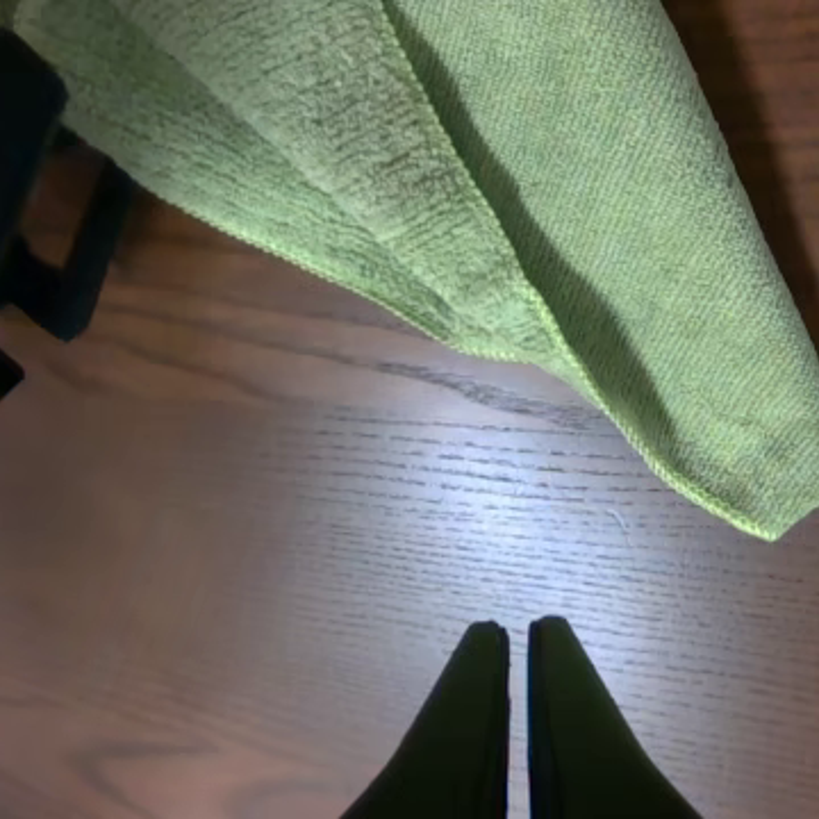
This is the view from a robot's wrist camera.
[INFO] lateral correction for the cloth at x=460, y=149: left
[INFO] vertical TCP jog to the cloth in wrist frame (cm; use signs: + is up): 5
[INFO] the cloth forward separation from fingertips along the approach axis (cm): 13
